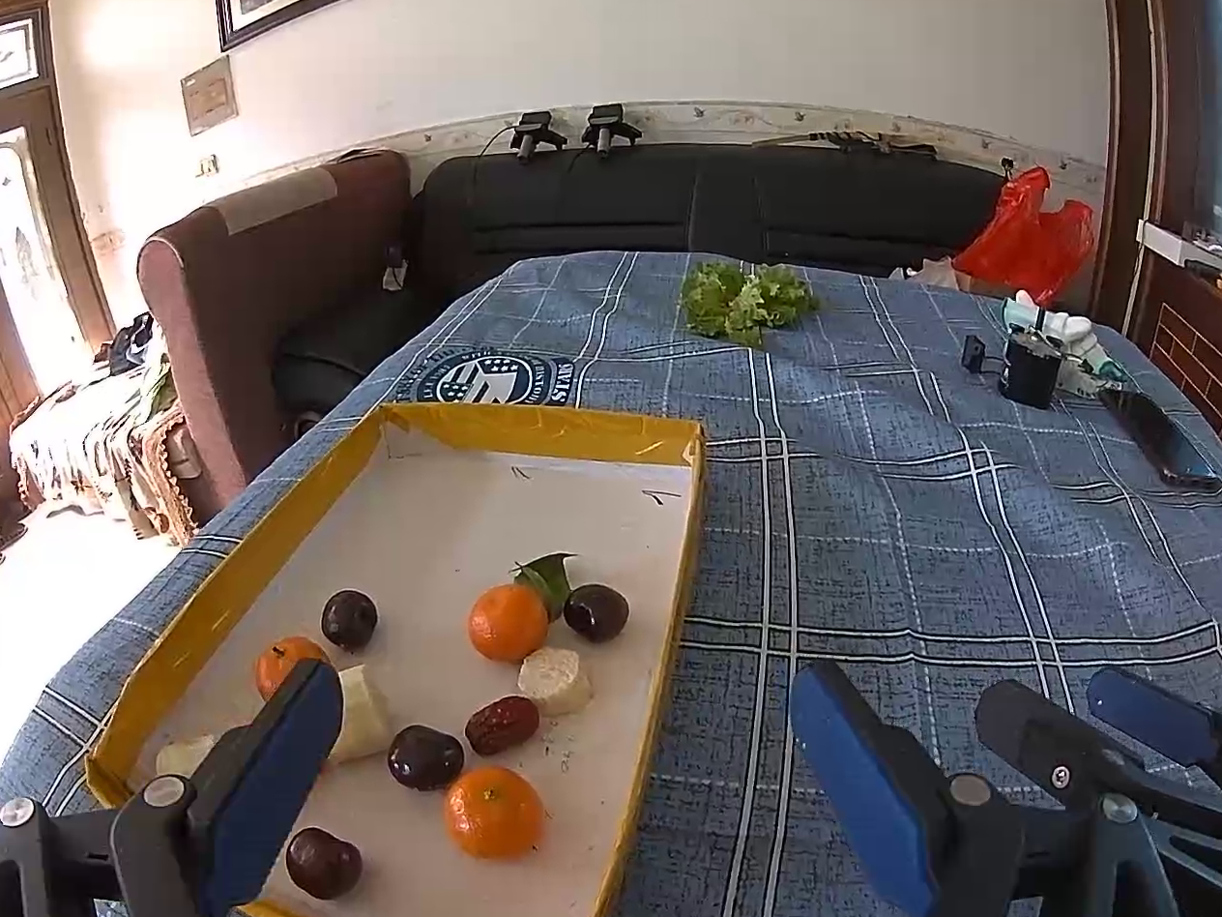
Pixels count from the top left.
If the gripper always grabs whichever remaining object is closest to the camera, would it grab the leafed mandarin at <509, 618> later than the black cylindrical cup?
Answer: No.
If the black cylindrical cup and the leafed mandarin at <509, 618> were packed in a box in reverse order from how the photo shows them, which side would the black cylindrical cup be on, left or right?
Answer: Left.
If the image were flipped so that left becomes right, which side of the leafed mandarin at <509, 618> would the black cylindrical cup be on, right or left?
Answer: Left.
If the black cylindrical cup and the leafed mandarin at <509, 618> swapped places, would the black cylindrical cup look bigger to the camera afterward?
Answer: Yes.
